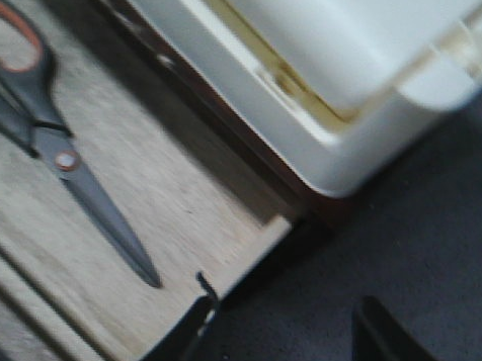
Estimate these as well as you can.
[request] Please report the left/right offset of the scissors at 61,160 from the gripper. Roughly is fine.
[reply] Roughly 12 cm left.
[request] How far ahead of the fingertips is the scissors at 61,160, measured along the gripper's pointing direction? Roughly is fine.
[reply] Looks like 15 cm.
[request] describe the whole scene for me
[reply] A pair of scissors with dark blades and orange-lined handles lies on a light, wood-like surface at the left. A white plastic-looking container sits at the top, and the right side is a dark surface. The image is blurry, and dark gripper tips show at the bottom edge.
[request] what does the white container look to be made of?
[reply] Plastic, by the look of it.
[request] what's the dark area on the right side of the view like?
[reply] It's a plain, dark navy or blackish surface.
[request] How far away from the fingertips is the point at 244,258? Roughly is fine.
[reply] roughly 11 cm
